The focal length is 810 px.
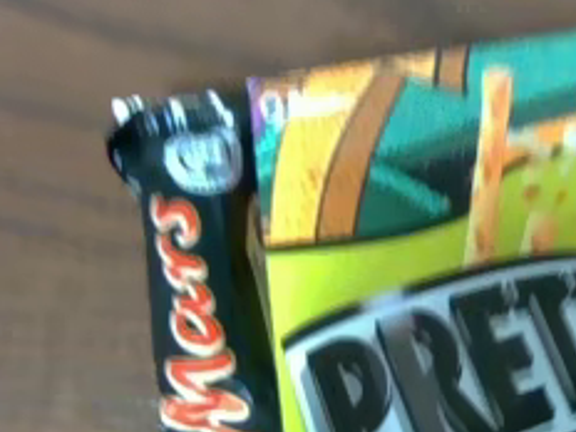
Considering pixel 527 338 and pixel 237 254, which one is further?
pixel 237 254

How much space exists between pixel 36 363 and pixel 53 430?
0.015m

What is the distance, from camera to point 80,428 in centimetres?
18.1

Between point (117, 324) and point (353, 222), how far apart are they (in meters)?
0.066

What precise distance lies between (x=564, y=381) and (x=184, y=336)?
7.1 cm

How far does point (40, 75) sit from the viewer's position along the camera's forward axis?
0.204m

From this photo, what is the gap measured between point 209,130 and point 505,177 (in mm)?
61

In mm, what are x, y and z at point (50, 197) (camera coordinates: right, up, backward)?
(-50, 4, -196)

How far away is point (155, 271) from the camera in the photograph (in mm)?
164

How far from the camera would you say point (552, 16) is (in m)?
0.174

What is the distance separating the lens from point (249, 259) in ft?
0.519

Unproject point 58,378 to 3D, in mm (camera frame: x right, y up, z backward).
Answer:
(-47, -35, -185)

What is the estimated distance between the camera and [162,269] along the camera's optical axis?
163 mm

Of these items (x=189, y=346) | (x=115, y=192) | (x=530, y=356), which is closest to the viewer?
(x=530, y=356)

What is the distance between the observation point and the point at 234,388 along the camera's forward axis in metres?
0.154

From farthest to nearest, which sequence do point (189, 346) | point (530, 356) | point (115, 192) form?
point (115, 192), point (189, 346), point (530, 356)

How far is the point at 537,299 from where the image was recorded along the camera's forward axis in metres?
0.130

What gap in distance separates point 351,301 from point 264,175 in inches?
1.17

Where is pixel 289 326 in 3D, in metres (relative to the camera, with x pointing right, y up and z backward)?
(0.001, -0.019, -0.143)

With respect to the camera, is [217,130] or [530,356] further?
[217,130]

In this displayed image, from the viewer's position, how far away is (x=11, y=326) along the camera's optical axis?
0.191 metres

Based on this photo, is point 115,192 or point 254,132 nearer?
point 254,132

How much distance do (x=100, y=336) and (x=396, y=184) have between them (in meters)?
0.078
